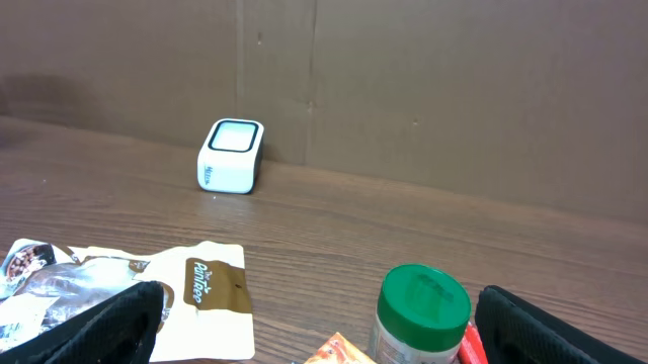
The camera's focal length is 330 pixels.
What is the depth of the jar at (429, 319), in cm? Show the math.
Actual span ≈ 6.3 cm
Edges: (377, 309), (466, 327)
Apparent span = √((466 - 377)² + (327 - 309)²) = 91 px
Depth = focal length · actual span / apparent span = 330 · 6.3 / 91 = 22.8 cm
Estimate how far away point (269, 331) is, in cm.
30.1
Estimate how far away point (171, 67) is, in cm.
64.6
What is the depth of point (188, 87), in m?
0.654
